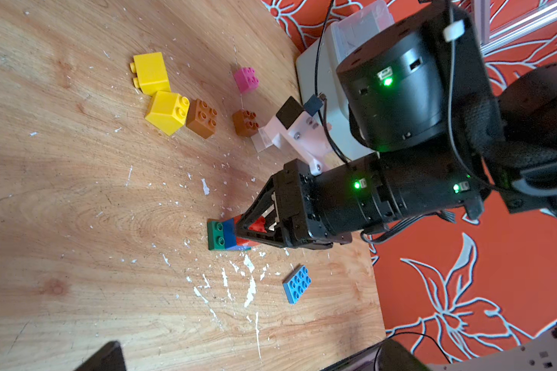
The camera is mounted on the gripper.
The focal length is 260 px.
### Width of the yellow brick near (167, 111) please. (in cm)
4.0cm.

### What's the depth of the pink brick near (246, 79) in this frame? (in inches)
16.4in.

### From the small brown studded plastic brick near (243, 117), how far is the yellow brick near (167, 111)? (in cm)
14.5cm.

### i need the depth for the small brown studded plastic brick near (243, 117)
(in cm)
38.5cm.

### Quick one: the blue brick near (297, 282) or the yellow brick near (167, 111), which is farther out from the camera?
The blue brick.

